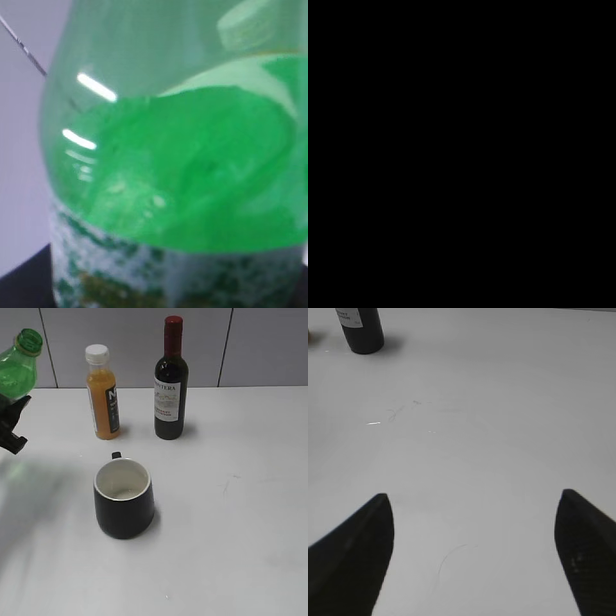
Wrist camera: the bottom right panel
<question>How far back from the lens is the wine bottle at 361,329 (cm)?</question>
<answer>about 48.8 centimeters</answer>
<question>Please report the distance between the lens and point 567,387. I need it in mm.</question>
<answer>about 463 millimeters</answer>
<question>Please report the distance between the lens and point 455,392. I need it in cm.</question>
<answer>about 46.2 centimeters</answer>
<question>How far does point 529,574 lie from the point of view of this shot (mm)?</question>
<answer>about 306 millimeters</answer>
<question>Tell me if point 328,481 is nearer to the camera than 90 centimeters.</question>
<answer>yep</answer>
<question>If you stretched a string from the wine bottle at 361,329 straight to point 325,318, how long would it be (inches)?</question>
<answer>about 6.1 inches</answer>
